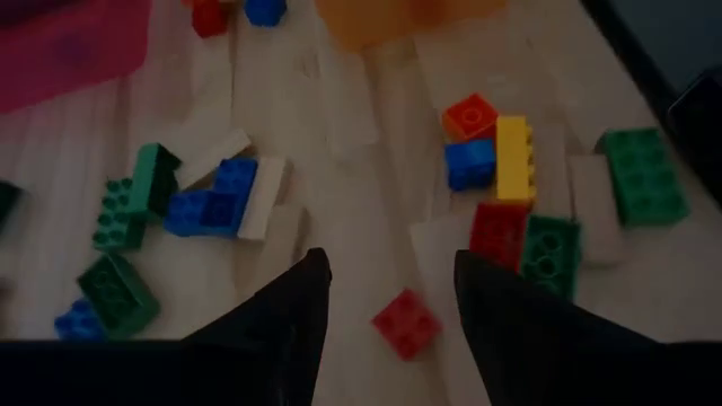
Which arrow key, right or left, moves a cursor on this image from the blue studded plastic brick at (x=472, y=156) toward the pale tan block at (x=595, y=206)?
Right.
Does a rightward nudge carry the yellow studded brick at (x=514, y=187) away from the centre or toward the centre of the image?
Away from the centre.
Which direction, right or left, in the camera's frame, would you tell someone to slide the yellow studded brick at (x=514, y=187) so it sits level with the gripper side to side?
Left.
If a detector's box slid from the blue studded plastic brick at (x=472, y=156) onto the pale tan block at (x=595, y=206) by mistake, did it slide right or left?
Right.
